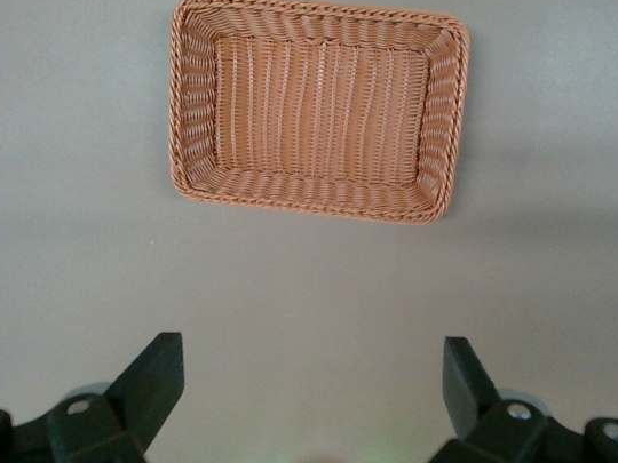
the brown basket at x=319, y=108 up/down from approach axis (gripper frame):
13.6 cm up
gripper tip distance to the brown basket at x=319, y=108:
44.7 cm
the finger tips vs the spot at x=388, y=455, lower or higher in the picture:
higher
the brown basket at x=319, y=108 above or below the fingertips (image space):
above
